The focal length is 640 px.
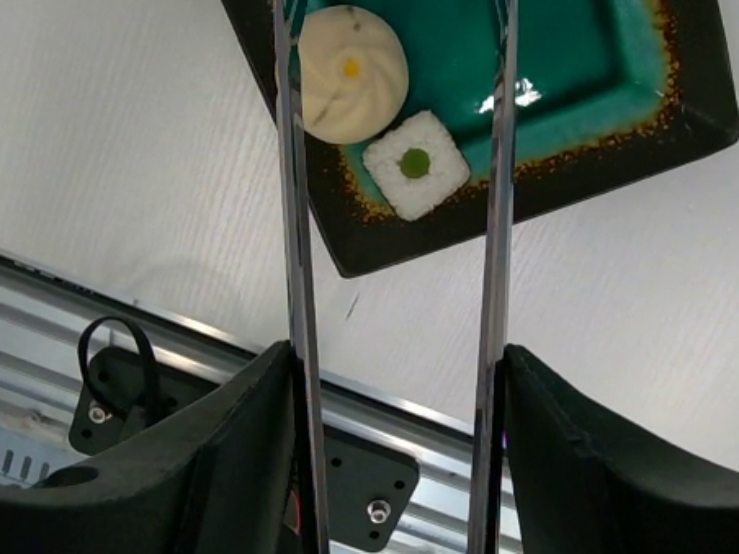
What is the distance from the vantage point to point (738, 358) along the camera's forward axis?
349 millimetres

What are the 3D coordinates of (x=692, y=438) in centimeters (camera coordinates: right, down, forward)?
(19.3, 9.7, 36.6)

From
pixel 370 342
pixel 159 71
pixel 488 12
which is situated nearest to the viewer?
pixel 488 12

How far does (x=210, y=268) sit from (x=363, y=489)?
0.522 ft

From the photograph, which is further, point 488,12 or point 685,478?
point 488,12

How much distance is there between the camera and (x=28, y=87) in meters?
0.329

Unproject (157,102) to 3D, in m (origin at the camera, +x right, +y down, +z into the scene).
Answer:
(-0.106, -0.088, 0.327)

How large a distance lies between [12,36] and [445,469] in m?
0.327

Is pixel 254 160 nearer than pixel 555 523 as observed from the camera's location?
No

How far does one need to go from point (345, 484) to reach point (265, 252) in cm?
14.8

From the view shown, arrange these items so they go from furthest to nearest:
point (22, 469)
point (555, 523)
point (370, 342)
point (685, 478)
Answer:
point (22, 469) > point (370, 342) > point (555, 523) > point (685, 478)

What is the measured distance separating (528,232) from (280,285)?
0.450 ft

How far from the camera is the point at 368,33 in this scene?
270 mm

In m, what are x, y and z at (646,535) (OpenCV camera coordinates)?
(0.027, 0.025, 0.059)

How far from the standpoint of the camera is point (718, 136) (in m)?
0.289

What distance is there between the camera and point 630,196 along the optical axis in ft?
1.066

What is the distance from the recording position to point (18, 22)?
0.319 metres

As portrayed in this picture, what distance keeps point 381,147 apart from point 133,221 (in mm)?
145

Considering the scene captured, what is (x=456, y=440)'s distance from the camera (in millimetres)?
379

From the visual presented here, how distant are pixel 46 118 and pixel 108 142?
3.3 centimetres

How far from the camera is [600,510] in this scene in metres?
0.073

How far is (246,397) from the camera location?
10.9 cm

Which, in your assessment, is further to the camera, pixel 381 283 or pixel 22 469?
pixel 22 469
